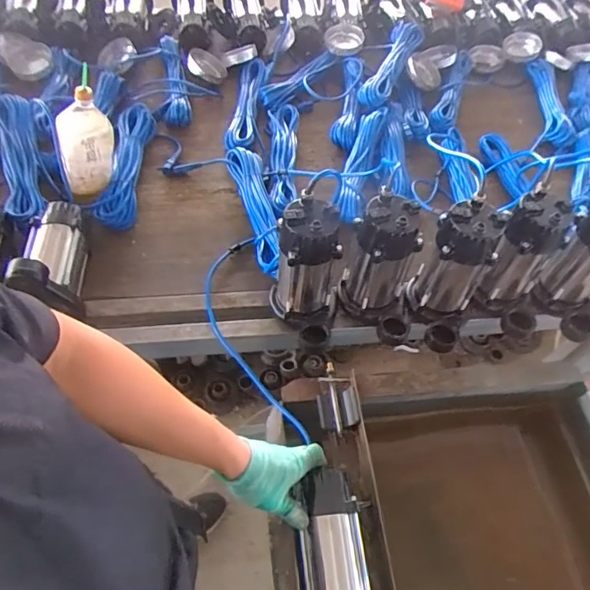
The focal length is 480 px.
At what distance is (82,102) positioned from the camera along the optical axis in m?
0.88

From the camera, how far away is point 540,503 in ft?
2.78

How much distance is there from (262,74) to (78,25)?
1.548 ft

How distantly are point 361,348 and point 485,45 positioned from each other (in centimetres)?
101.7

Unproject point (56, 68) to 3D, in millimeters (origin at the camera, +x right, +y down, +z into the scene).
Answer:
(-574, -544, 1143)

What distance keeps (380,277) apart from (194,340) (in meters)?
0.34

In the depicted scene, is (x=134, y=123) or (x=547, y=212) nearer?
(x=547, y=212)

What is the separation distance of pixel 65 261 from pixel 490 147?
959 mm

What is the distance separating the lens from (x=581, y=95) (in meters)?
1.24

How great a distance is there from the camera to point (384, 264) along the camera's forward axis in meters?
0.82

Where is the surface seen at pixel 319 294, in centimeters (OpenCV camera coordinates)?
(4.4, -0.1, 86.1)

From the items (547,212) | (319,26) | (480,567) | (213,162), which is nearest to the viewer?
(547,212)

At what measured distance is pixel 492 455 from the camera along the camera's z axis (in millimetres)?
927

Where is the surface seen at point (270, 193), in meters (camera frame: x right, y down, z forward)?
(-0.052, -0.214, 1.003)

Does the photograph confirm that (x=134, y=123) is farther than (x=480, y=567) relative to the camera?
Yes

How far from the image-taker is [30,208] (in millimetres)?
876

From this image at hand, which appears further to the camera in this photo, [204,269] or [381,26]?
[381,26]

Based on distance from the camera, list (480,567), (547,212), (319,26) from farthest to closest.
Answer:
(319,26), (480,567), (547,212)

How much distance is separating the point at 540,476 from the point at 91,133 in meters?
1.04

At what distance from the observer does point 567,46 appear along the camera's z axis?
1.34 m

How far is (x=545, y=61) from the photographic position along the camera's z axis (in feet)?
4.33

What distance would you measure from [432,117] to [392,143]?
15.3cm

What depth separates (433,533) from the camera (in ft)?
2.93
